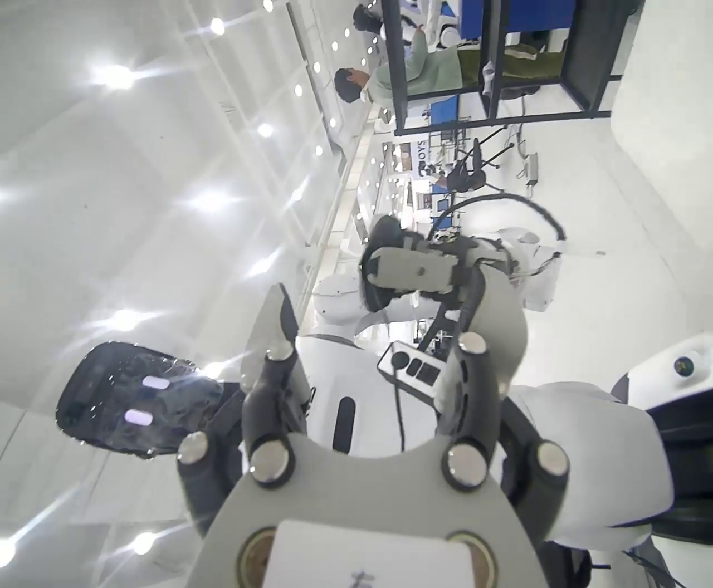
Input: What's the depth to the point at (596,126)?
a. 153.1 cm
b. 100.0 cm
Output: a
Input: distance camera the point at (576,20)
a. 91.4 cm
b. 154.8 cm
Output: a
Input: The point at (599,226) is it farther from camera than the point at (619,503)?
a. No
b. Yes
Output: b
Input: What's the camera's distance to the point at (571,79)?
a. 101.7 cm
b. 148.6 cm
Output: a
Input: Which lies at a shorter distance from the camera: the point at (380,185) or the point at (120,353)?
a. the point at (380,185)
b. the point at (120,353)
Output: b
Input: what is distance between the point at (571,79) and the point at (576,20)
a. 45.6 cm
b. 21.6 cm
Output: b
